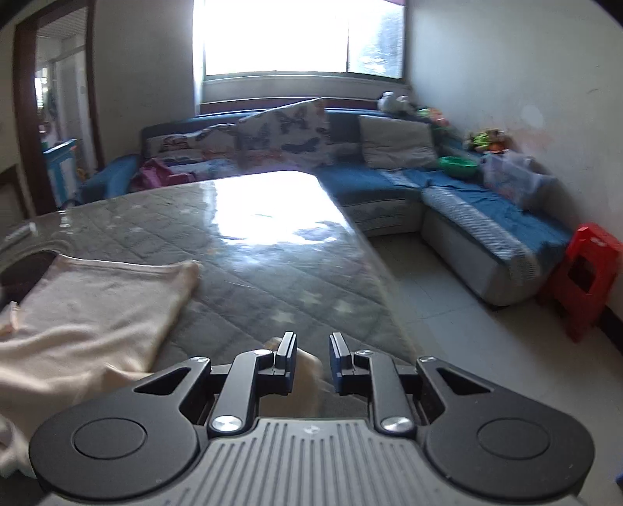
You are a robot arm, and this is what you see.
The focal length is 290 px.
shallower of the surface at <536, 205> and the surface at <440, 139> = the surface at <536, 205>
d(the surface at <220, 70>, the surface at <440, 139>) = 205 centimetres
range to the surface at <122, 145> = 162 centimetres
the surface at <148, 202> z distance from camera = 53 centimetres
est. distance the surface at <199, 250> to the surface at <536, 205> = 183 centimetres
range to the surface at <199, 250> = 38 centimetres
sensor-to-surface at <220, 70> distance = 212 centimetres
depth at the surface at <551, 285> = 113 centimetres
